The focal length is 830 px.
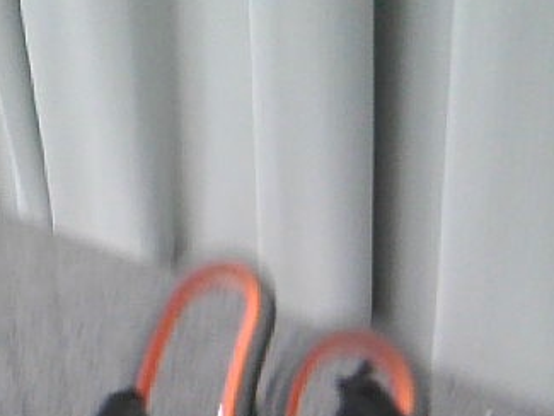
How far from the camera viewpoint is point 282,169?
48.1 cm

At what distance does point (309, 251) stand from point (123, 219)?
6.12 inches

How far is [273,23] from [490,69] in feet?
0.38

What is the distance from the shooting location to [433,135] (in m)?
0.45

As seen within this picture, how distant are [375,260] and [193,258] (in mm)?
155

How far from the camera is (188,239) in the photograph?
60.1 centimetres

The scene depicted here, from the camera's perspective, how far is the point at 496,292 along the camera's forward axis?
0.44 m

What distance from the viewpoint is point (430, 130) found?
1.473 feet

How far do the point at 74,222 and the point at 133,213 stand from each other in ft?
0.21

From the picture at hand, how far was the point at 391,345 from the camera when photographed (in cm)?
22.4

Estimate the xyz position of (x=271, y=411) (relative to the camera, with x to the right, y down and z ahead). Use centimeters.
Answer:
(-0.1, 5.2, 21.3)

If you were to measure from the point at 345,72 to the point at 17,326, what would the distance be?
0.25 meters

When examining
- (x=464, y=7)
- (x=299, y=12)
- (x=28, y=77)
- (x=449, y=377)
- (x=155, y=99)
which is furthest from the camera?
(x=28, y=77)

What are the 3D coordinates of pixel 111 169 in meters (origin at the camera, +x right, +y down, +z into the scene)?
(-0.114, -0.026, 0.572)

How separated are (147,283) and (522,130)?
0.27m

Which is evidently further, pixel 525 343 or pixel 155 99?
pixel 155 99

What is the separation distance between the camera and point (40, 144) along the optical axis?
61.3 centimetres

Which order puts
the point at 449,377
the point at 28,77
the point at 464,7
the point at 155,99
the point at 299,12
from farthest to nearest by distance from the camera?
the point at 28,77 > the point at 155,99 > the point at 449,377 > the point at 299,12 > the point at 464,7

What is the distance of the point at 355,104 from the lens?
17.89 inches

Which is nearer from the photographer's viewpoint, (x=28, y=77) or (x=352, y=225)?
(x=352, y=225)

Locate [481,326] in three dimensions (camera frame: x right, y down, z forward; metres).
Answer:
(0.110, 0.064, 0.453)

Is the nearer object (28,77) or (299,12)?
(299,12)

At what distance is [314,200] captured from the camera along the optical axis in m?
0.48
